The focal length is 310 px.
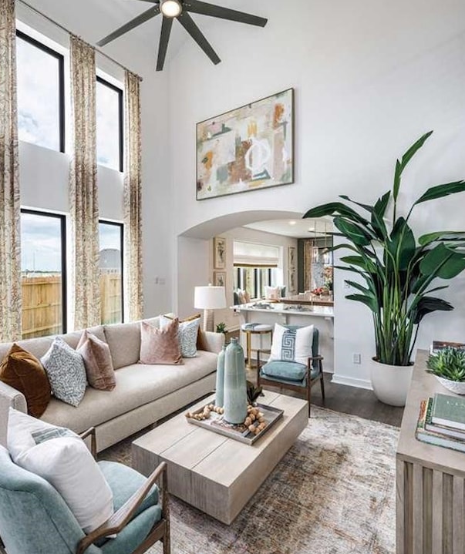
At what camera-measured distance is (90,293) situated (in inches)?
165

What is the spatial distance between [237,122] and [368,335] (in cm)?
374

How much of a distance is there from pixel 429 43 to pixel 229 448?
4.73 meters

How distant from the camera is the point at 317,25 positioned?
14.1ft

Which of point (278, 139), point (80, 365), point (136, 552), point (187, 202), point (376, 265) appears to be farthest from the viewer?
point (187, 202)

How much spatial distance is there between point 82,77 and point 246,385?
4.51 meters

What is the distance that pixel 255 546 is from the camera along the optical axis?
167cm

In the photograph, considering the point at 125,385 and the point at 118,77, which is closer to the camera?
the point at 125,385

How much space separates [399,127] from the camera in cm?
377

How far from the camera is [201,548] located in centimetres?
166

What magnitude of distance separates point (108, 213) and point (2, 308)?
6.42 feet

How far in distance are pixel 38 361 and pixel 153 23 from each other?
5327mm

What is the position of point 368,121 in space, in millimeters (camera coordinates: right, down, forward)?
(1714, -1968, 3953)

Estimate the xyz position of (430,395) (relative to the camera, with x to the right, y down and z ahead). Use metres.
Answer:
(1.05, 0.63, 1.66)

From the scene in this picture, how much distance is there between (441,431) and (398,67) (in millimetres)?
4214

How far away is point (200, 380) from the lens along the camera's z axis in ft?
11.3

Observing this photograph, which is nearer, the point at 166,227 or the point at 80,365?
the point at 80,365

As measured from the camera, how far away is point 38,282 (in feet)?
12.7

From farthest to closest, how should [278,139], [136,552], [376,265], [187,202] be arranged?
1. [187,202]
2. [278,139]
3. [376,265]
4. [136,552]

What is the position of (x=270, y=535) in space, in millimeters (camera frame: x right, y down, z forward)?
(214, 1463, 1746)

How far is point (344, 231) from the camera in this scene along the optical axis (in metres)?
3.51

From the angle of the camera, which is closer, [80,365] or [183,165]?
[80,365]

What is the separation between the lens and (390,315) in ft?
11.1
